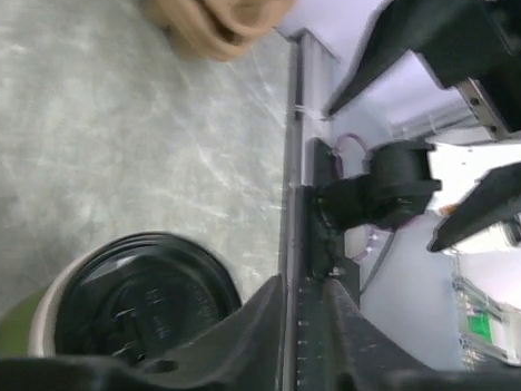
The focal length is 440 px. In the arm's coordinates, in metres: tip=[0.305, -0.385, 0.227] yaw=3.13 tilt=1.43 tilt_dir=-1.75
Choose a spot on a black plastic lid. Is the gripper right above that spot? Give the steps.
Black plastic lid: pixel (150, 291)
Going straight down, the gripper lands at: (145, 331)
Gap right in the image ≈ -0.003 m
Gap up in the image ≈ 0.020 m
Image right, in the arm's axes = (cos(yaw), sin(yaw)) = (cos(3.13), sin(3.13)) = (-1.000, 0.012)
Image up, in the arm's axes = (-sin(yaw), cos(yaw)) = (-0.012, -1.000)
Move = gap right × image right + gap up × image up = -0.003 × (-1.000, 0.012) + 0.020 × (-0.012, -1.000) = (0.003, -0.020) m
Goal = tip + move = (0.305, -0.385) + (0.003, -0.020) = (0.308, -0.405) m
Length of the move = √(0.003² + (-0.020)²) = 0.02022 m
Lined up (within 0.02 m)? 0.02022 ≥ 0.02, so no
